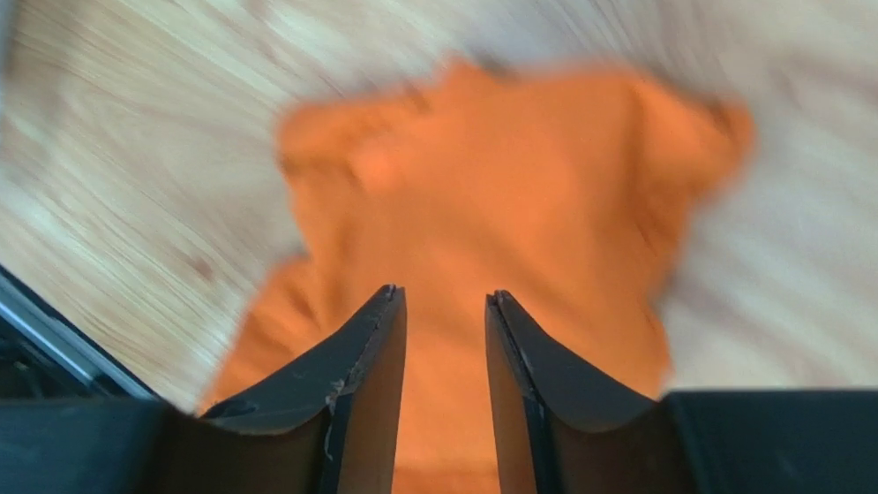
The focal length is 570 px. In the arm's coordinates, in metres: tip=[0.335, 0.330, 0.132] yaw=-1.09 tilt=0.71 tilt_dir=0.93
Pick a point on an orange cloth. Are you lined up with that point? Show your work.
Orange cloth: pixel (484, 182)
Going straight down, the gripper lands at: (524, 215)
Gap right in the picture ≈ -0.017 m
Gap up in the picture ≈ 0.013 m
Picture right, in the arm's axes = (cos(yaw), sin(yaw)) = (cos(-1.09), sin(-1.09)) = (0.462, -0.887)
Picture up, in the arm's axes = (-sin(yaw), cos(yaw)) = (0.887, 0.462)
Move = gap right × picture right + gap up × picture up = -0.017 × (0.462, -0.887) + 0.013 × (0.887, 0.462) = (0.004, 0.021) m
New position = tip + move = (0.335, 0.330) + (0.004, 0.021) = (0.339, 0.351) m
Distance to move = √(0.004² + 0.021²) = 0.021 m
Lined up (within 0.02 m)? 0.021 ≥ 0.02, so no
